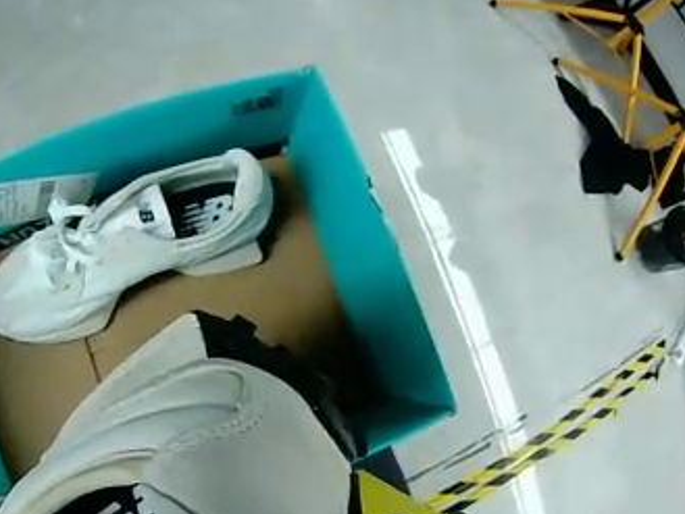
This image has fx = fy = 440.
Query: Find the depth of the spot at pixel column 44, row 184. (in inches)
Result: 11.8 inches.
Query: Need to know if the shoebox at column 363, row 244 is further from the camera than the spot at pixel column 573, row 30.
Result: No.
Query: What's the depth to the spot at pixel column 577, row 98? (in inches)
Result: 68.8 inches.
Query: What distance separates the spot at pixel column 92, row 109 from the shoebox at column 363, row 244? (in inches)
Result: 50.3 inches.
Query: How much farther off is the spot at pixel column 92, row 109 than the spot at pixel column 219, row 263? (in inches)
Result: 32.1 inches.
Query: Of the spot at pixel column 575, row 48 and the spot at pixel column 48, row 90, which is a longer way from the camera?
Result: The spot at pixel column 575, row 48.
